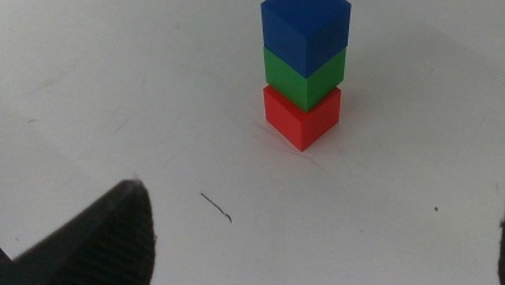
Q1. What left-right shift would put the TCP in line with the solid red block? Tell me briefly.
A1. For the solid red block: 0.2 cm to the left.

Q2. The blue cube at (304, 13): still ahead of the fingertips after they advance 70 cm in the direction they face? Answer yes or no.
A2. No

Q3. Looking at this frame, how far are the fingertips from the green cube at (302, 89)? Tell me briefly.
A3. The green cube at (302, 89) is 35.9 cm away.

